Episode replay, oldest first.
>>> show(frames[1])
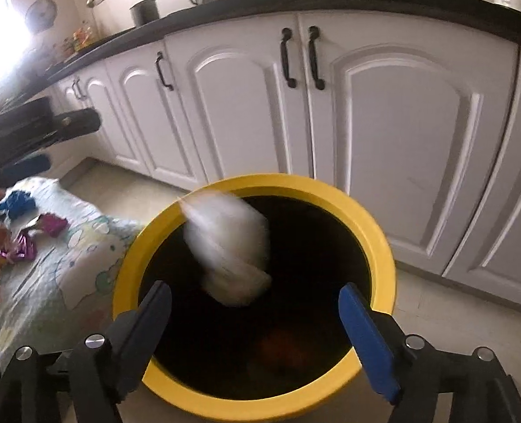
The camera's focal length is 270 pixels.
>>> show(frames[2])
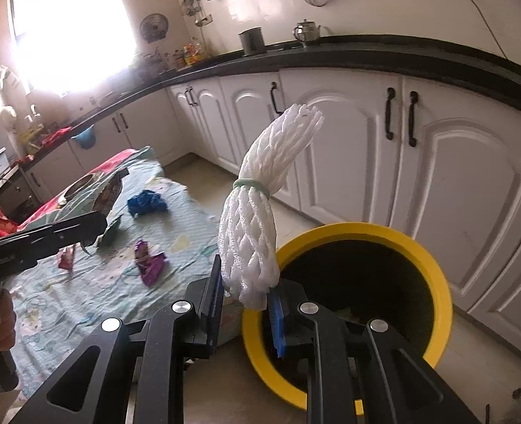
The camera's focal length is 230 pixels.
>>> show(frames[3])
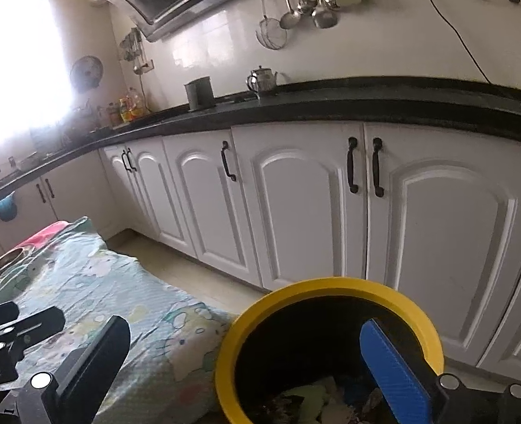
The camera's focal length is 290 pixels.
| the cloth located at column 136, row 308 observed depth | 34 cm |
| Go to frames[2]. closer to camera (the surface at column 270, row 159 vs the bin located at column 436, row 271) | the surface at column 270, row 159 |
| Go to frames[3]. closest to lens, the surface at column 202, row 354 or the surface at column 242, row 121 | the surface at column 202, row 354 |
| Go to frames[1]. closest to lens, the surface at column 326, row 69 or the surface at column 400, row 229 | the surface at column 326, row 69 |
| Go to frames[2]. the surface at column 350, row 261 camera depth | 36 cm |
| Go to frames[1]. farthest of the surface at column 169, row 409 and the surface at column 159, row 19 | the surface at column 159, row 19 |
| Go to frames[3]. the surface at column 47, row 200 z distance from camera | 135 cm |
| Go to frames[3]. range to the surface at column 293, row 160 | 70 cm |
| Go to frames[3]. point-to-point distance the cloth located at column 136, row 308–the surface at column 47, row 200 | 150 cm |
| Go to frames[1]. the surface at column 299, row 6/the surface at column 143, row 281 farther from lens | the surface at column 299, row 6 |
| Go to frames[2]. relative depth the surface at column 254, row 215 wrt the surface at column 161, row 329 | 5 cm |
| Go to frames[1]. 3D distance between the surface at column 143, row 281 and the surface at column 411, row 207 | 54 cm |
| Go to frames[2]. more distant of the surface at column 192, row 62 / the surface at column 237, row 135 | the surface at column 192, row 62 |
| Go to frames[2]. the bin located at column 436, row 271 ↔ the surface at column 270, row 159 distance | 28 cm |
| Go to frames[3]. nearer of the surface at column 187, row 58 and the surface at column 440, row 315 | the surface at column 440, row 315 |
